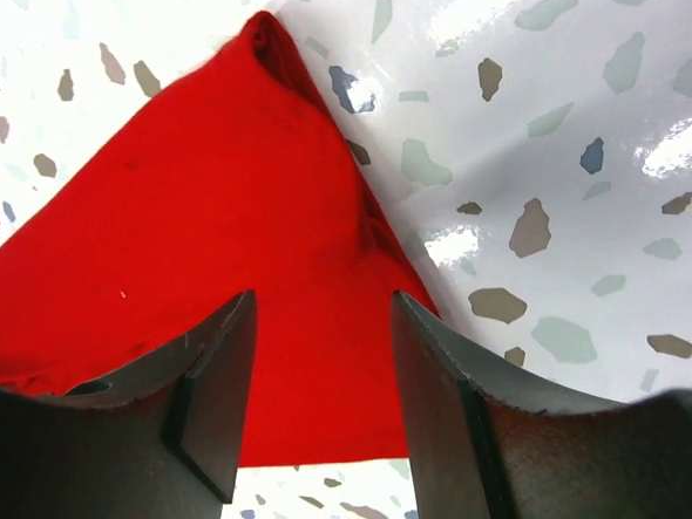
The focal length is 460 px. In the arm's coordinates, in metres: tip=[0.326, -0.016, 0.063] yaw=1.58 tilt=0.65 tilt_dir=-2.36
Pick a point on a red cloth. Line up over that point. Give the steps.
Red cloth: at (229, 190)
Going straight down, the gripper lands at: (379, 244)
Gap right in the image ≈ -0.074 m
Gap up in the image ≈ 0.013 m
Image right, in the arm's axes = (cos(yaw), sin(yaw)) = (cos(1.58), sin(1.58)) = (-0.009, 1.000)
Image up, in the arm's axes = (-sin(yaw), cos(yaw)) = (-1.000, -0.009)
Move = gap right × image right + gap up × image up = -0.074 × (-0.009, 1.000) + 0.013 × (-1.000, -0.009) = (-0.012, -0.074) m
New position = tip + move = (0.326, -0.016) + (-0.012, -0.074) = (0.314, -0.090) m
Length of the move = √((-0.012)² + (-0.074)²) = 0.075 m
Lined up before moving (within 0.02 m)? 0.075 ≥ 0.02, so no
